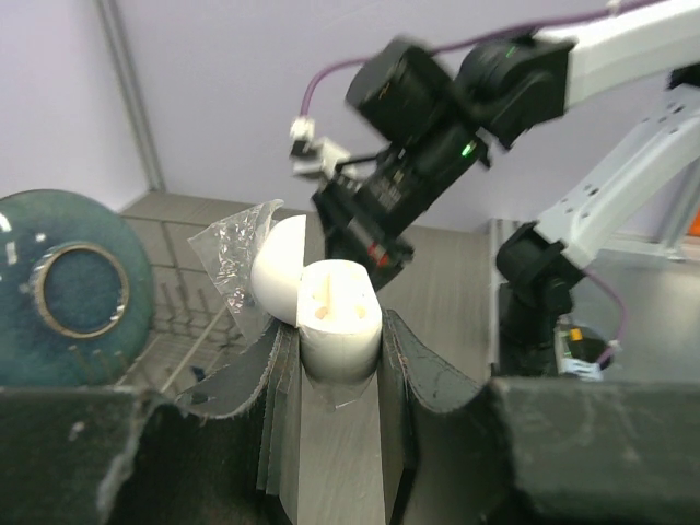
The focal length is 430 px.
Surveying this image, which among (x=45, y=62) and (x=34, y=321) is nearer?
(x=34, y=321)

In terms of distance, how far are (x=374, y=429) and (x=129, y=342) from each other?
28.0cm

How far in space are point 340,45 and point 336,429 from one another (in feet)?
1.945

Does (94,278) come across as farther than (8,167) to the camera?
No

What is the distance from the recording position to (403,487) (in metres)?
0.072

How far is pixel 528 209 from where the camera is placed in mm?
784

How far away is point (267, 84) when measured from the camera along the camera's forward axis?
2.540ft

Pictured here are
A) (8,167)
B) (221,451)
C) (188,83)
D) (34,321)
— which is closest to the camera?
(221,451)

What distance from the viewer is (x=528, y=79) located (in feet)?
1.028

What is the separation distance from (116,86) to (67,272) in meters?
0.577

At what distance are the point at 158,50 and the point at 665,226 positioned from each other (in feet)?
3.140

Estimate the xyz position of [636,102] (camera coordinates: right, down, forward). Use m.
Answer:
(0.435, -0.248, 0.648)

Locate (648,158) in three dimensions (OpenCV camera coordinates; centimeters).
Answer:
(29.0, -10.4, 41.5)

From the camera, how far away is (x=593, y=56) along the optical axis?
326mm

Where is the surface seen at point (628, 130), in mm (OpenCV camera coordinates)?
(438, -212, 670)

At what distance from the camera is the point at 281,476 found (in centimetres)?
8.1

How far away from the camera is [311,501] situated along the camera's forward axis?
1.274ft

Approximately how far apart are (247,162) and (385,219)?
22.99 inches

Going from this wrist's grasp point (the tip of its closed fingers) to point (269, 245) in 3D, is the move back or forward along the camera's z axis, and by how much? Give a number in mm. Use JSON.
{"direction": "back", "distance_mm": 22}

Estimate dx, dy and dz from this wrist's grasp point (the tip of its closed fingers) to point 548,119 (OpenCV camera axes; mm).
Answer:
(160, -133, 189)

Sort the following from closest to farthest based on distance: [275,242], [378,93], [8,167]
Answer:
[275,242]
[378,93]
[8,167]

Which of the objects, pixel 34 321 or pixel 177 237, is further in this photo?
pixel 177 237

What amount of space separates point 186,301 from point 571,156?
0.656m

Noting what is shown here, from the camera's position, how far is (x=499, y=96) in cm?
32.1

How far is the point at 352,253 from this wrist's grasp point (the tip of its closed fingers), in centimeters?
23.9

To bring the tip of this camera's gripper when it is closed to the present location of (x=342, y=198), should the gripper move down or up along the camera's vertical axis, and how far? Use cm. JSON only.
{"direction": "up", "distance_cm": 7.5}

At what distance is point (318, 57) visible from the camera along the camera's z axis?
2.377ft
